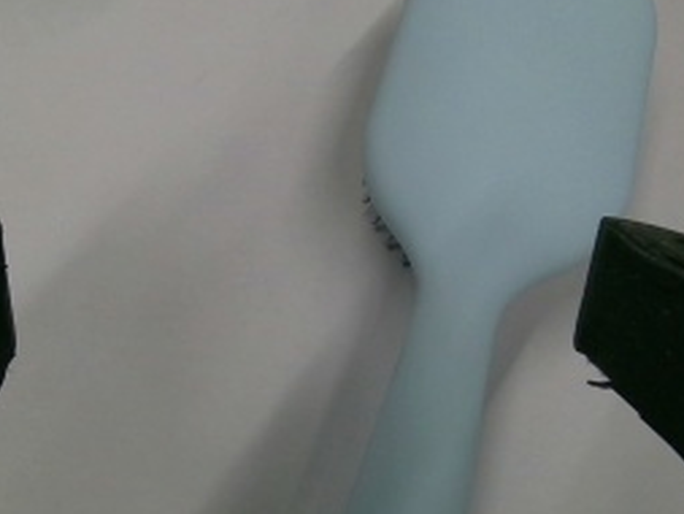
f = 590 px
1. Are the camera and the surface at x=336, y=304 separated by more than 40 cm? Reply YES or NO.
NO.
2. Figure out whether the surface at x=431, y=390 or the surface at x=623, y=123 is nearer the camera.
The surface at x=431, y=390.
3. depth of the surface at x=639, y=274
8.6 cm.
